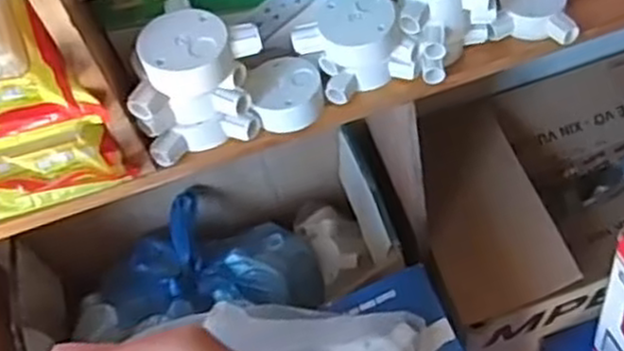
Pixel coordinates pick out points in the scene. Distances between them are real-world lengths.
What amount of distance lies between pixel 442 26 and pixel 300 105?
5.58 inches

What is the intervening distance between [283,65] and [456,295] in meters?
0.349

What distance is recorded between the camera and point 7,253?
0.936 m

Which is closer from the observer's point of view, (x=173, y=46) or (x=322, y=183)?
(x=173, y=46)

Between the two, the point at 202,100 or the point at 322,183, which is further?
the point at 322,183

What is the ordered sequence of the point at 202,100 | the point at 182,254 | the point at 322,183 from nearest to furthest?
1. the point at 202,100
2. the point at 182,254
3. the point at 322,183

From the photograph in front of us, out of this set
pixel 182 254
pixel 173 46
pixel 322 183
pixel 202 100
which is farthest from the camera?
pixel 322 183

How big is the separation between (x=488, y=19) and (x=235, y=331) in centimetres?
34.3

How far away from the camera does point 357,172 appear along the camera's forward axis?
0.901 meters

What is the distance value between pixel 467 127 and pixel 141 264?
0.441 meters

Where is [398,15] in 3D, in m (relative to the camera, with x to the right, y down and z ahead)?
(0.074, -0.135, 0.592)

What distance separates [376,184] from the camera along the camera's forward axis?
893 mm

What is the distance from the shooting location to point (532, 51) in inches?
25.67

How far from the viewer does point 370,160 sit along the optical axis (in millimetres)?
904

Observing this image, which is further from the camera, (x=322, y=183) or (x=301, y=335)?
(x=322, y=183)

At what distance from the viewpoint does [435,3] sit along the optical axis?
0.601 m

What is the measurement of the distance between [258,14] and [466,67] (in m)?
0.198

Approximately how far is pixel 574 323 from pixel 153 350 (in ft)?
2.236

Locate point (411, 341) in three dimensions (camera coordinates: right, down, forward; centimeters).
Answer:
(9.6, 15.3, 67.5)

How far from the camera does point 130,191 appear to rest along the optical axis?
656 mm

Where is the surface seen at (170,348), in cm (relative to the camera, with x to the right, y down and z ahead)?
(-4.5, 5.7, 26.2)

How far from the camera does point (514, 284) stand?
0.798m

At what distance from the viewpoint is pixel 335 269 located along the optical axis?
969mm
